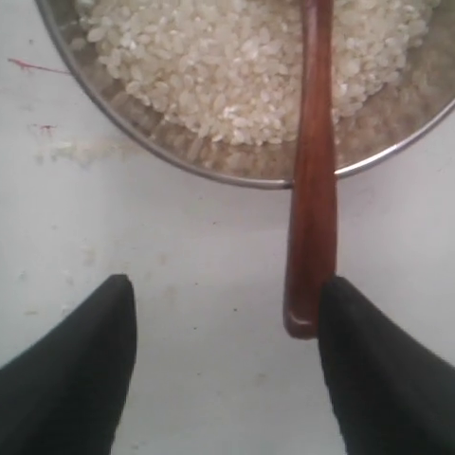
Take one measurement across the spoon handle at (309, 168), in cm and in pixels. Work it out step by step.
True span ≈ 1.2 cm
Edges: (294, 168), (335, 170)
Span in pixels = √((335 − 294)² + (170 − 168)²) = 41 px
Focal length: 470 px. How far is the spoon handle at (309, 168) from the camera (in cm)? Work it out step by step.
Depth = focal length × true span / span in pixels = 470 × 1.2 / 41 = 13.8 cm
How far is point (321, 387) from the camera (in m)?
0.099
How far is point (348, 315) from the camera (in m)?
0.096
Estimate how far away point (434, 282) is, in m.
0.257
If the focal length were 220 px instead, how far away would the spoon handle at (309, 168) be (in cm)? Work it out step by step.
Depth = focal length × true span / span in pixels = 220 × 1.2 / 41 = 6.4 cm
